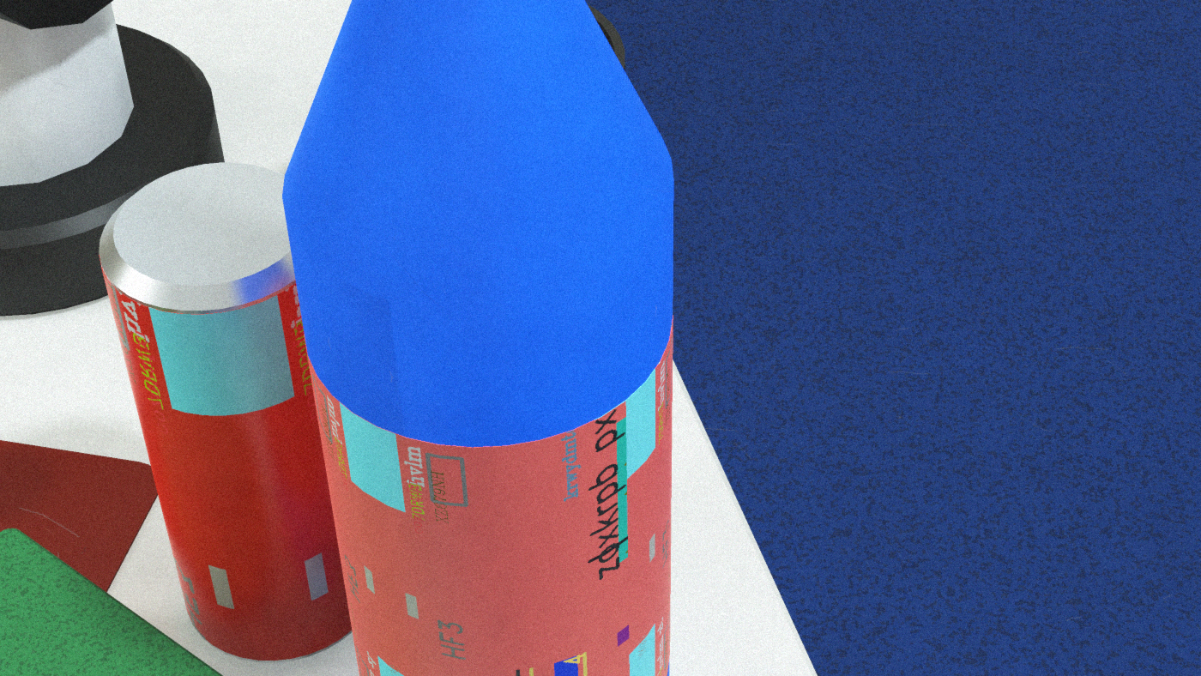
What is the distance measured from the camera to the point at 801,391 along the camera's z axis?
1866 mm

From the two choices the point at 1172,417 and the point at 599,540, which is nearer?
the point at 599,540

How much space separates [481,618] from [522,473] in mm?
45

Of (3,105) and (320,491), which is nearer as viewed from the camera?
(320,491)

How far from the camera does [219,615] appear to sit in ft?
1.700

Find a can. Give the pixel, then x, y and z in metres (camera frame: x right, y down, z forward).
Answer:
[228, 407], at (-0.087, 0.016, 0.463)

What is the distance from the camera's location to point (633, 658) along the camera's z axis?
447 mm

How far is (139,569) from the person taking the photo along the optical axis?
55.8cm

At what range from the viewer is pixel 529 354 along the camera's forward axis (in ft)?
1.204

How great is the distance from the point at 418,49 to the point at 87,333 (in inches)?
12.63

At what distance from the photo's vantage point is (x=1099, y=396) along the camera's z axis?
6.081ft

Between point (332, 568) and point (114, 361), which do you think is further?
point (114, 361)

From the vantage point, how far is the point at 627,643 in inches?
17.36

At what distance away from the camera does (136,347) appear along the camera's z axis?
1.506 feet

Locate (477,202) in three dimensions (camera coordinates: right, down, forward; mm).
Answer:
(-22, -24, 351)

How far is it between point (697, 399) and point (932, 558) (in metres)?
0.280

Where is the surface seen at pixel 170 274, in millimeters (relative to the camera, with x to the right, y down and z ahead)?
(-97, -14, 445)

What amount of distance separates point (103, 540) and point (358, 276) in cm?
23.6
